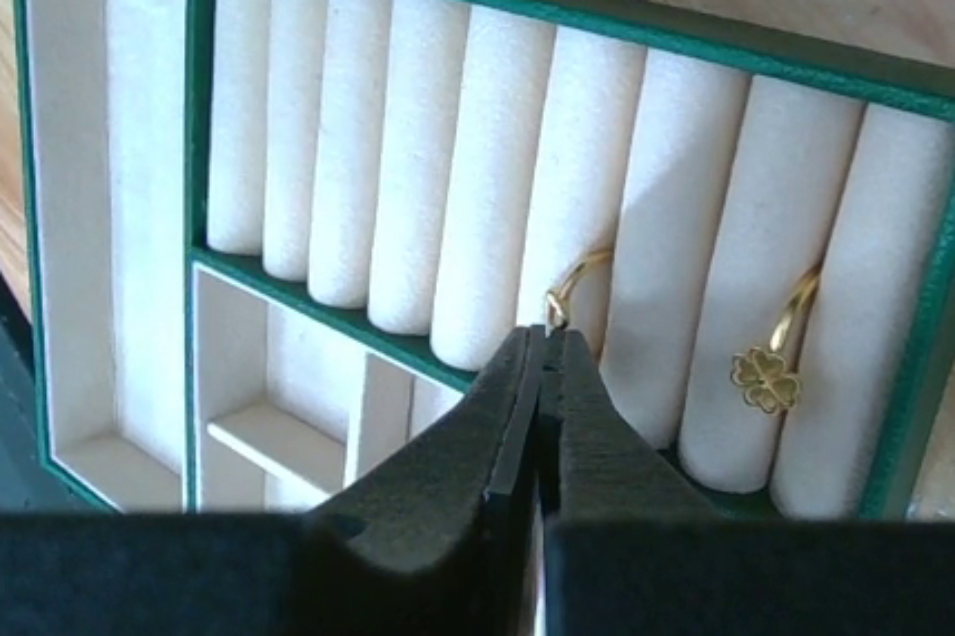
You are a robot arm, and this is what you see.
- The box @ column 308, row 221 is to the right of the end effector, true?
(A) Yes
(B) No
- (B)
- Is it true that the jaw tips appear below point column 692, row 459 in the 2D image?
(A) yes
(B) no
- (B)
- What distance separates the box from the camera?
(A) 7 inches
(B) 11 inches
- (A)
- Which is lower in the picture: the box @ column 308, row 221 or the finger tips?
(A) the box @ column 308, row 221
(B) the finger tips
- (B)
